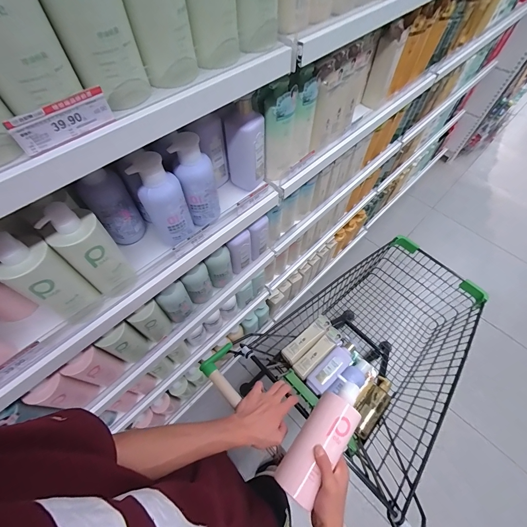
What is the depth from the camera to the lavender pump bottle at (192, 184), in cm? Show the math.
Opposite edges: (177, 133), (213, 222)
Actual span across the view ≈ 19.8 cm
Apparent span = √((213 - 177)² + (222 - 133)²) = 96 px
Focal length ≈ 280 px
Depth = focal length · actual span / apparent span = 280 · 19.8 / 96 = 57.8 cm
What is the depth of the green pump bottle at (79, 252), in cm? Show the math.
Opposite edges: (46, 205), (131, 284)
Actual span across the view ≈ 20.4 cm
Apparent span = √((131 - 46)² + (284 - 205)²) = 116 px
Depth = focal length · actual span / apparent span = 280 · 20.4 / 116 = 49.2 cm
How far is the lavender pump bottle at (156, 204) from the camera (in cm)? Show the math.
Opposite edges: (139, 153), (185, 240)
Actual span across the view ≈ 19.3 cm
Apparent span = √((185 - 139)² + (240 - 153)²) = 98 px
Depth = focal length · actual span / apparent span = 280 · 19.3 / 98 = 55.1 cm
